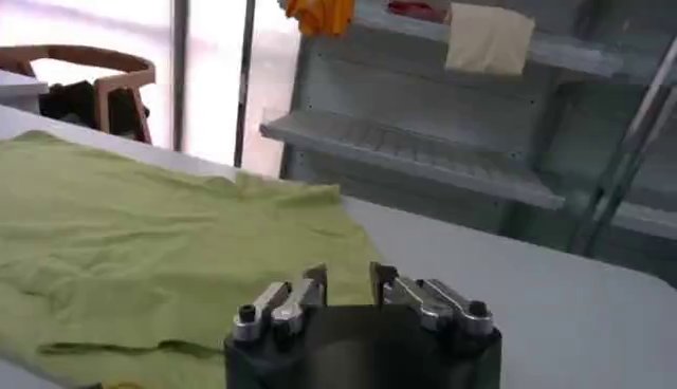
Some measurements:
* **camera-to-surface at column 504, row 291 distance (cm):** 36.4
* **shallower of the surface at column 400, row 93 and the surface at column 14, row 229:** surface at column 14, row 229
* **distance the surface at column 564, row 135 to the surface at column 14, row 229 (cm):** 125.9
